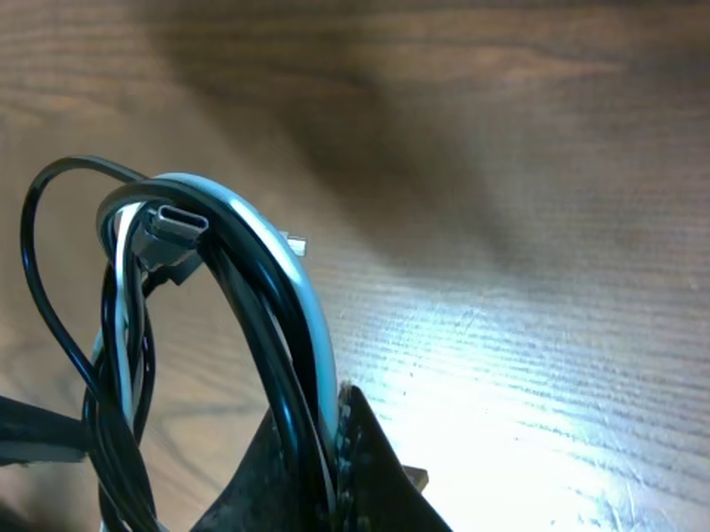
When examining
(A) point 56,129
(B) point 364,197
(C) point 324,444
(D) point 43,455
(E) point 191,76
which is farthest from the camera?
(A) point 56,129

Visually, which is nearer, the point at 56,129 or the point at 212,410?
the point at 212,410

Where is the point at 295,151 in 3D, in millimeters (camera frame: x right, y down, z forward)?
(-33, -62, 257)

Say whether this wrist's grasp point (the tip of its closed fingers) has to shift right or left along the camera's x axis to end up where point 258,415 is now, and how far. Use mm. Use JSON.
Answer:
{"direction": "left", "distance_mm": 51}

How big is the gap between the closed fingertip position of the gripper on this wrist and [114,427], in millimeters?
81

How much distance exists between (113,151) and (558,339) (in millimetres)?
296

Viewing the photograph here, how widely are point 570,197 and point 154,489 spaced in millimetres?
340

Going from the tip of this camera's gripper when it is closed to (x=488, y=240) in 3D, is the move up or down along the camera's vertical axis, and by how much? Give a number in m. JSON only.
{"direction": "up", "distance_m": 0.046}

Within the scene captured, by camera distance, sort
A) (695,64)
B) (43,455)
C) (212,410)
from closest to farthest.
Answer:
(43,455)
(695,64)
(212,410)

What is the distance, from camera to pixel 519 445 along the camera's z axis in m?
0.227

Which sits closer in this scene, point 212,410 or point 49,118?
point 212,410

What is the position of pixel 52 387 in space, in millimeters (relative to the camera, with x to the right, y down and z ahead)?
(-261, 105, 388)

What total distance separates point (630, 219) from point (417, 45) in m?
0.117

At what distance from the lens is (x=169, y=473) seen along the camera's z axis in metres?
0.336

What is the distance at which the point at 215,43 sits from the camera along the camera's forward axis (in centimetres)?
27.0

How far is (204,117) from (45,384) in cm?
28.7

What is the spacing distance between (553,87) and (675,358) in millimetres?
117

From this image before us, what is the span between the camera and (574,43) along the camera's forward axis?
198 millimetres

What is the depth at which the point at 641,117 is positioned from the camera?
192 millimetres

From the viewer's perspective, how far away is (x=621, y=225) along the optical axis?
199 mm

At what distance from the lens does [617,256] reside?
201 millimetres

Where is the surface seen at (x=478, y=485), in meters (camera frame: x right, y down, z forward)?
(0.059, 0.106, 0.238)

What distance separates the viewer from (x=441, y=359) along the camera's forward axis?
0.780 ft

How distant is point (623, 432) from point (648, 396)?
0.73 inches

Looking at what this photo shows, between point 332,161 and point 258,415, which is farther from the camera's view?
point 258,415

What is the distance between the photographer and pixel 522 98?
0.681ft

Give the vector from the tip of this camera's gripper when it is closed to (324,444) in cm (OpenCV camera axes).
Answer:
(0.5, -0.8, -2.3)
